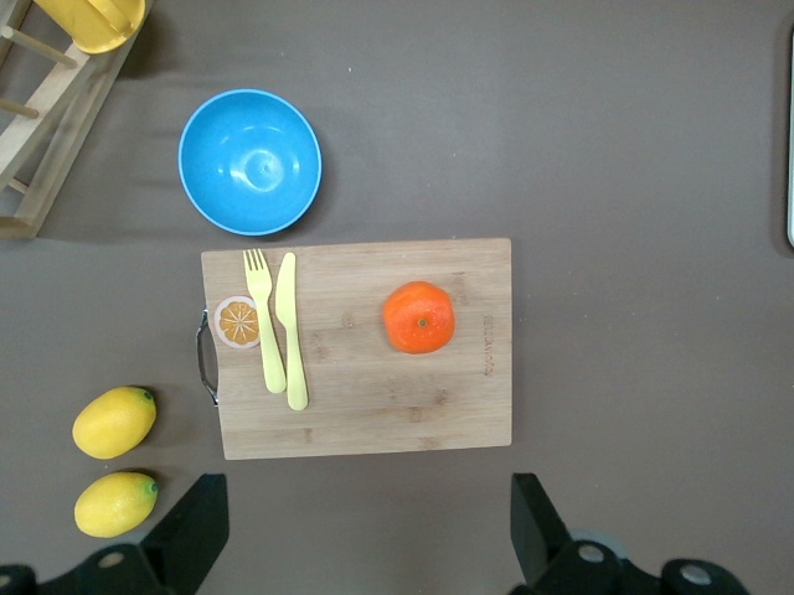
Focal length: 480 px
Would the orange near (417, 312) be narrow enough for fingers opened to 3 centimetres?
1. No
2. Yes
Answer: 1. No
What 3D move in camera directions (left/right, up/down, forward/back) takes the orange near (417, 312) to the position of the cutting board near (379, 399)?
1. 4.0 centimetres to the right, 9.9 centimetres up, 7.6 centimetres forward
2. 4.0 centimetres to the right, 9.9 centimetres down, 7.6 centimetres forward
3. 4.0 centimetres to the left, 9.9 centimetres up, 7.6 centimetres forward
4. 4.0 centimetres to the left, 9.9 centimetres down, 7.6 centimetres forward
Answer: 4. 4.0 centimetres to the left, 9.9 centimetres down, 7.6 centimetres forward
